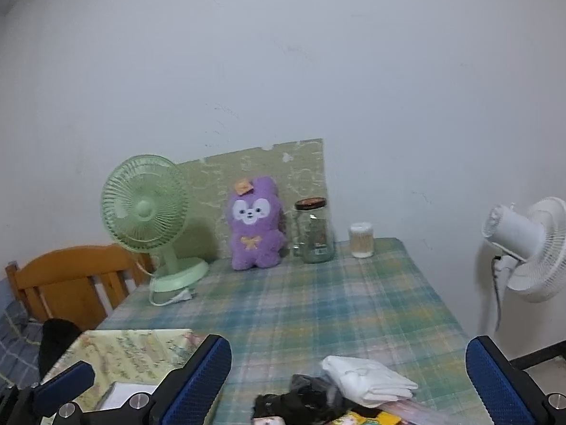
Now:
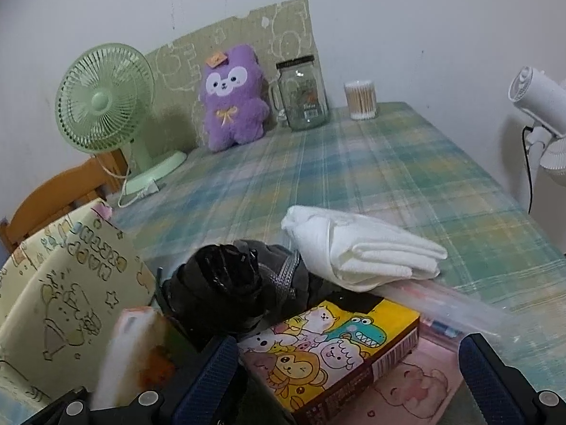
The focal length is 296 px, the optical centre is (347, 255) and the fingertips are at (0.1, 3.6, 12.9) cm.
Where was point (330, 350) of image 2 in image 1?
out of view
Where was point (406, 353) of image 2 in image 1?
out of view
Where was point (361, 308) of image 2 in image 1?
[371, 415]
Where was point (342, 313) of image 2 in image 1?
[361, 417]
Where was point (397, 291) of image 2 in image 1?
[389, 407]
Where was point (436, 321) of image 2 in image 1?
[409, 422]
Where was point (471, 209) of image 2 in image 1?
[437, 350]
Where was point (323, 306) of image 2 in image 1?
[351, 414]
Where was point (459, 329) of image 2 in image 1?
out of view
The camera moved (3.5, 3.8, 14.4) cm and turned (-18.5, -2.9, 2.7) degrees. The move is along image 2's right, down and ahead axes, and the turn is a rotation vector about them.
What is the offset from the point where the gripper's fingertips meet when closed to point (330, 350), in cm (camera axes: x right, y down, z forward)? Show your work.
Same point in image 1: out of view, so can't triangulate
Estimated depth ≈ 11.8 cm
Right of the camera = (x - centre x) × depth / focal length = (330 - 347) × 11.8 / 296 = -0.7 cm
Down from the camera = (y - centre y) × depth / focal length = (350 - 255) × 11.8 / 296 = 3.8 cm
From the fingertips = (right, down, depth) - fingertips = (-0.7, 3.8, 11.8) - (0.1, 3.6, 12.9) = (-0.8, 0.2, -1.1) cm
Between the fingers? yes
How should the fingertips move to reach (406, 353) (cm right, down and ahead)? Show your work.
Same point in image 1: out of view, so can't triangulate
Estimated depth ≈ 13.6 cm
Right of the camera ≈ 2.8 cm
Down from the camera ≈ 4.8 cm
From the fingertips = (right, down, depth) - fingertips = (2.8, 4.8, 13.6) - (0.1, 3.6, 12.9) = (2.7, 1.2, 0.7) cm
Between the fingers? maybe
